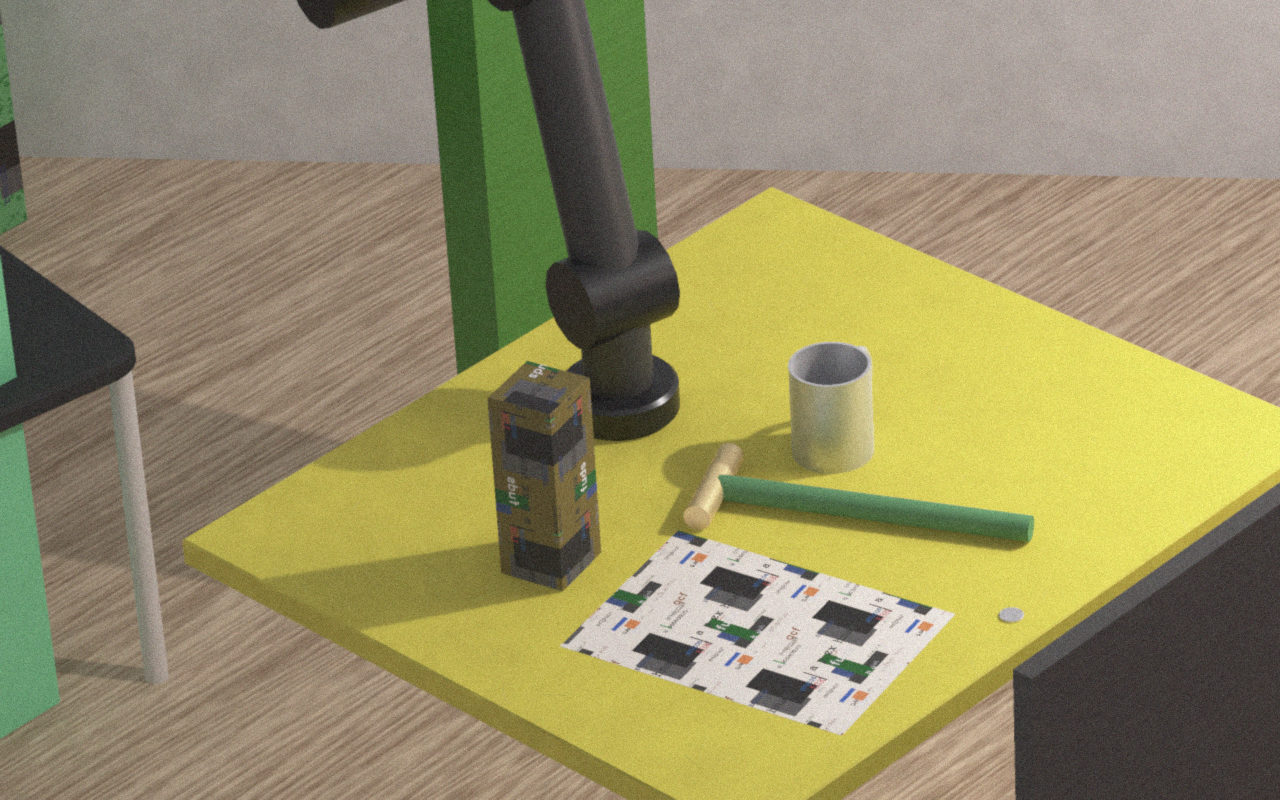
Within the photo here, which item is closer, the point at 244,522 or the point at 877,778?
the point at 244,522

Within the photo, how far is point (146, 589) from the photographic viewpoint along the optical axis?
653.8cm

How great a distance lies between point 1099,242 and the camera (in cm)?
733.1

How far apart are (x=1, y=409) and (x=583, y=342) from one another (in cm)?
113.7

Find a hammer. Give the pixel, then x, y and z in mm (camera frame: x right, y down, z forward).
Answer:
(841, 503), at (189, 97, 5261)

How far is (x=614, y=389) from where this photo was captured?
17.712 feet

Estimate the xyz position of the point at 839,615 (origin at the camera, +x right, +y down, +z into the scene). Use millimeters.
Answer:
(183, 198, 5143)

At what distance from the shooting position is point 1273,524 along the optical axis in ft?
15.335

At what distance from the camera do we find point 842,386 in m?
5.287

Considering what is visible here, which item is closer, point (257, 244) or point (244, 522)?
point (244, 522)

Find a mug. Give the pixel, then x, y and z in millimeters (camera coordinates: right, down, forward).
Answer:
(831, 407), at (181, 7, 5298)

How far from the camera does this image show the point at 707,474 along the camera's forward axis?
5.305 metres

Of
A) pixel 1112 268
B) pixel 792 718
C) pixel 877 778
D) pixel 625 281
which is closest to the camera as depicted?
pixel 792 718

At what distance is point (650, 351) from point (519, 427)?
1.049 feet

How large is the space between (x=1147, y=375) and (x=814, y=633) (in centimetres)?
52.8

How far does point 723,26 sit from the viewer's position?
741.7 centimetres

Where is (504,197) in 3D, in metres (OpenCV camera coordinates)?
(-0.154, -0.230, 6.348)

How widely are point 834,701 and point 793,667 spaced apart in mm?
65

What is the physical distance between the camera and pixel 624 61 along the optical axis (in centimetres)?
642.2
